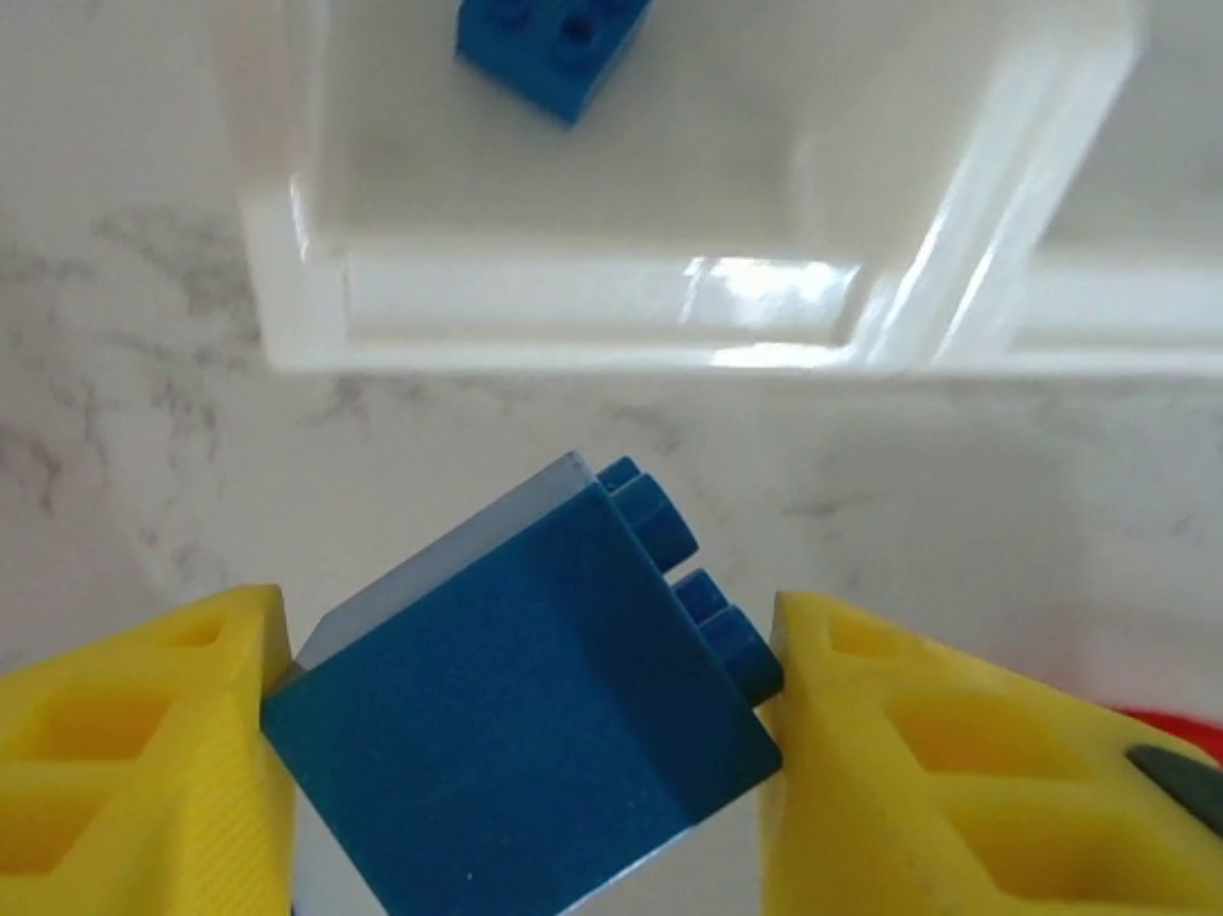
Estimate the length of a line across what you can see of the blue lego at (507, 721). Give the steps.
Actual size ~ 4.3 cm
Edges: (335, 836), (712, 585)
Apparent size = sqrt((712 - 335)**2 + (836 - 585)**2) = 453 px
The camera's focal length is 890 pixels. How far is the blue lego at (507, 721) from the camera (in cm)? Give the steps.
Distance = focal length * actual size / apparent size = 890 * 4.3 / 453 = 8.4 cm
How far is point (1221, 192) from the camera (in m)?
0.212
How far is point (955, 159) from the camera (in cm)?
14.0
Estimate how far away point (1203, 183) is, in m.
0.212
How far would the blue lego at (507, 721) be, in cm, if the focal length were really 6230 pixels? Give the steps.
Distance = focal length * actual size / apparent size = 6230 * 4.3 / 453 = 59.1 cm
